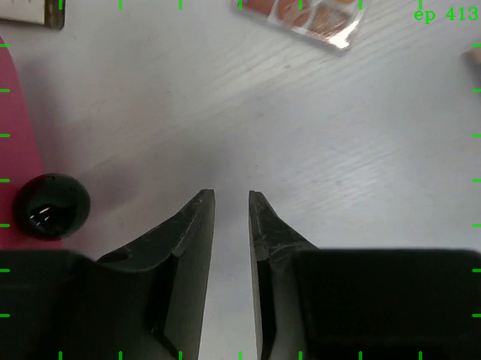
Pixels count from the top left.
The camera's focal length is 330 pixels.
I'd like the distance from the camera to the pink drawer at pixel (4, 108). Roughly 14.0 cm from the viewpoint.
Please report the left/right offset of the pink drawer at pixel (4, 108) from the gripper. Close to 9.7 cm left.
